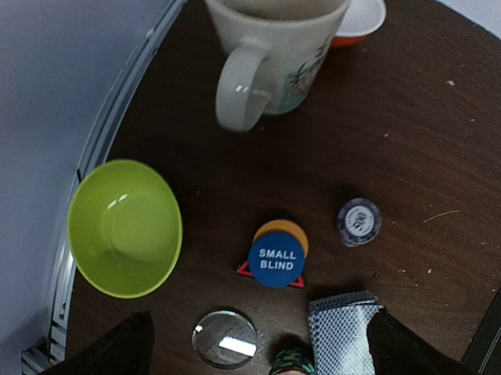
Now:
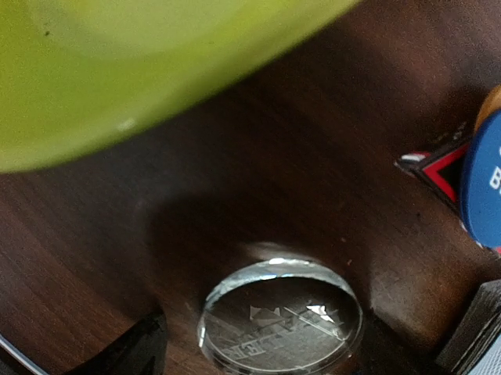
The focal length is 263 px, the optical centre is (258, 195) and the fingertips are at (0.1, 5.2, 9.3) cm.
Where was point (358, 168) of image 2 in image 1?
[221, 277]
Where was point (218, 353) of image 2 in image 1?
[202, 355]
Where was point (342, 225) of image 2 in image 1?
[225, 296]
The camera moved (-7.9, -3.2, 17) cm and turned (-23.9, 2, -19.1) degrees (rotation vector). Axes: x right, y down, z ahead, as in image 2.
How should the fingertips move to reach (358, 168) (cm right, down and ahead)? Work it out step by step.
In image 1: (221, 277)
Lens distortion: small
Without the rotation = (221, 277) rotated by (23.9, -2, 19.1) degrees = (207, 149)
Shift in x = 207 − 358 = -151 px
Pixels from centre = 207 − 258 = -51 px
Depth = (focal length × move right − pixels from centre × move ahead) ÷ shift = (263 × (-7.9) − (-51) × 17) ÷ (-151) = (-2077.7 − (-867)) ÷ (-151) = -1210.7 ÷ (-151) = 8.0 cm
Right of the camera ≈ 3.2 cm
Down from the camera ≈ -0.9 cm
Offset = (right, down, depth) − fingertips = (3.2, -0.9, 8.0) − (0.1, 5.2, 9.3) = (3.1, -6.1, -1.3) cm
Between the fingers? no
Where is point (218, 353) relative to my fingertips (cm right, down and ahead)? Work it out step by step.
In image 1: (202, 355)
Lens distortion: too large to triangulate
Estimated depth ≈ 8.7 cm
Right of the camera ≈ -1.5 cm
Down from the camera ≈ 6.0 cm
Offset = (right, down, depth) − fingertips = (-1.5, 6.0, 8.7) − (0.1, 5.2, 9.3) = (-1.6, 0.8, -0.6) cm
Between the fingers? yes
